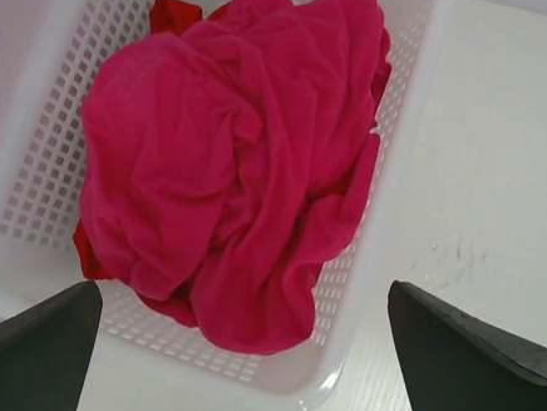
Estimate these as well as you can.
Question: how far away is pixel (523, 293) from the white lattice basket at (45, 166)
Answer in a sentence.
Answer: As the crow flies, the white lattice basket at (45, 166) to pixel (523, 293) is 0.387 m.

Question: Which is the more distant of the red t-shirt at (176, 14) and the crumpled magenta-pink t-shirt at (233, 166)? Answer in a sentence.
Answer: Between the red t-shirt at (176, 14) and the crumpled magenta-pink t-shirt at (233, 166), the object deeper in the scene is the red t-shirt.

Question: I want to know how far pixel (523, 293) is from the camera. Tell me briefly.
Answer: The camera sees pixel (523, 293) at a depth of 0.401 m.

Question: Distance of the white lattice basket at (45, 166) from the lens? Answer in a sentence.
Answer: The white lattice basket at (45, 166) lies at roughly 0.362 m from the camera.

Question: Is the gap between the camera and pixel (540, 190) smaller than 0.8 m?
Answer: yes

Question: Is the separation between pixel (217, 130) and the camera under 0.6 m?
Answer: yes

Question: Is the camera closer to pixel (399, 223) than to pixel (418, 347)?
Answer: no

